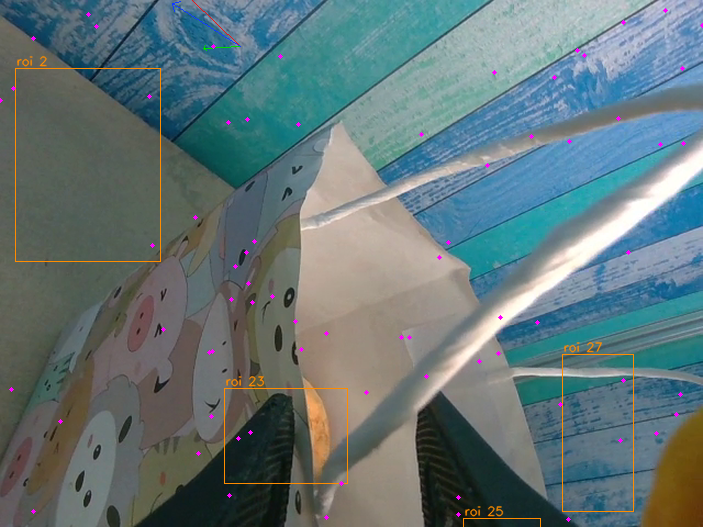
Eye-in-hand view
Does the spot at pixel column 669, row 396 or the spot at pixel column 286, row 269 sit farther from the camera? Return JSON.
{"result": "spot at pixel column 669, row 396"}

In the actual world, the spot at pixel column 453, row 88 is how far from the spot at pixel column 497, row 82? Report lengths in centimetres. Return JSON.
{"result_cm": 4.7}

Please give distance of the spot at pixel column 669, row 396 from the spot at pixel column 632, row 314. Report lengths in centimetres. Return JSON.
{"result_cm": 16.0}

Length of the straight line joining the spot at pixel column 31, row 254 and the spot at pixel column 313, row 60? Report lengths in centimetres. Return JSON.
{"result_cm": 30.1}

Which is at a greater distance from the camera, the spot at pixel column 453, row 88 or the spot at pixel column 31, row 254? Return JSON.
{"result": "spot at pixel column 453, row 88"}

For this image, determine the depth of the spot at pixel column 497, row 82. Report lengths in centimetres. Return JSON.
{"result_cm": 45.3}

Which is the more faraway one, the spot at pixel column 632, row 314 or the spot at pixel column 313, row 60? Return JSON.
{"result": "spot at pixel column 632, row 314"}

